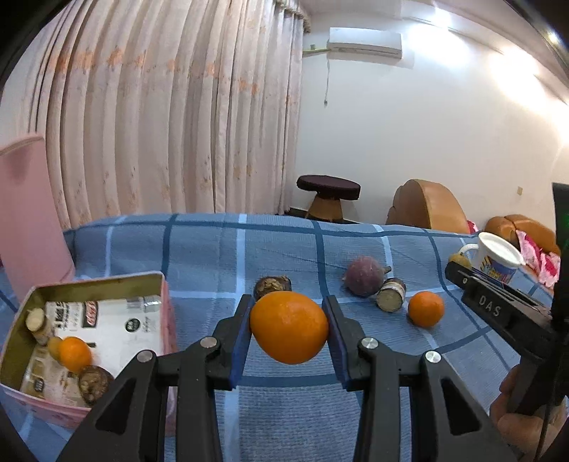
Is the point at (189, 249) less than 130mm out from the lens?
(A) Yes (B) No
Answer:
(B)
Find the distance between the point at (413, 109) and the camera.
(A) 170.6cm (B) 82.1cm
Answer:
(A)
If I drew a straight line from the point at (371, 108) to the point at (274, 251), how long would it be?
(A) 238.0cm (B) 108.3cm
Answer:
(A)
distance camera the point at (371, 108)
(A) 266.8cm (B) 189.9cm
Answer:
(B)
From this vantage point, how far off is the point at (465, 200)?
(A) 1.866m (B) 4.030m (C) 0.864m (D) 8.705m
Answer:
(A)
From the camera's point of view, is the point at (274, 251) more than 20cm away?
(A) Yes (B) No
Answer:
(A)
